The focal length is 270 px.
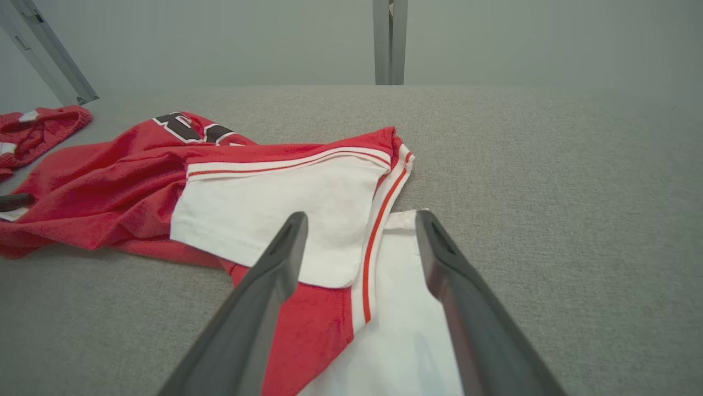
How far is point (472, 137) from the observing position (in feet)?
0.940

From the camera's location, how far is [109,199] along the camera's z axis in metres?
0.219

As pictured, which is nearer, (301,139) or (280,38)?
(301,139)

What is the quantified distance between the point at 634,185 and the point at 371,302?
0.249m

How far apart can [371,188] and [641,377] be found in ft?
0.602

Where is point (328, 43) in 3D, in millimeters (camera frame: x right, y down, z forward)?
(-58, -375, 658)

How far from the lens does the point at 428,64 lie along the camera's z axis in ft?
2.128

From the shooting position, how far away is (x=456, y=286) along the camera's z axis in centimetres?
7.3

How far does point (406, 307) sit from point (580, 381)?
0.098 meters

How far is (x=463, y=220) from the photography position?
0.690ft

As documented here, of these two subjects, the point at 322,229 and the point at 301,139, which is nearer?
the point at 322,229

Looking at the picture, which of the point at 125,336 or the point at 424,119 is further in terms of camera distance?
the point at 424,119

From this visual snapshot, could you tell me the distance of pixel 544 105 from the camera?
33.2cm

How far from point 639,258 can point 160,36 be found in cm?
101.6

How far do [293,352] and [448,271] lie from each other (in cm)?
10.5

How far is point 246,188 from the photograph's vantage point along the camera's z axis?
198mm

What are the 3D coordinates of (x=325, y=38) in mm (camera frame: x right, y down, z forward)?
(-63, -385, 650)

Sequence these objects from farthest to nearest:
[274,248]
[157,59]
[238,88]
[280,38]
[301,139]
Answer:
[157,59], [280,38], [238,88], [301,139], [274,248]

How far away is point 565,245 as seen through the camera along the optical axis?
18.9 centimetres

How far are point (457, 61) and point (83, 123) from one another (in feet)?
2.401

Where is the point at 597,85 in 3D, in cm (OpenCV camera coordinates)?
(56.5, -25.7, 60.1)

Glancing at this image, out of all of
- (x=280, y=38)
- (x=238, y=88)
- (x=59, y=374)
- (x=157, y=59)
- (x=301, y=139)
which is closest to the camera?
(x=59, y=374)

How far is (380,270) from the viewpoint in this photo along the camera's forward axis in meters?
0.184
